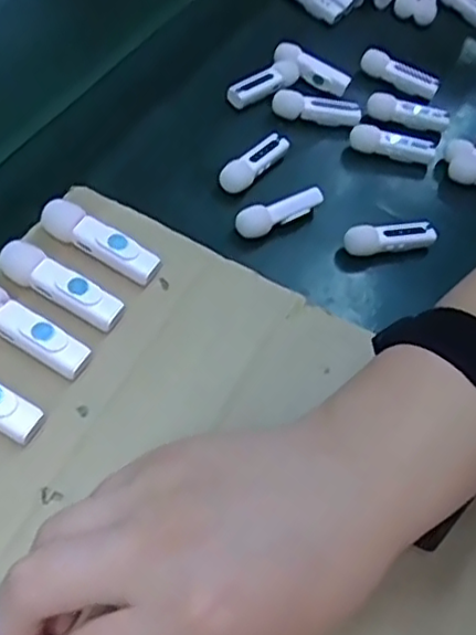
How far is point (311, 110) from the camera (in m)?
0.52
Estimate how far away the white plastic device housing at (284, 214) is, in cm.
46.4
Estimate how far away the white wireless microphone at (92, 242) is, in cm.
36.2
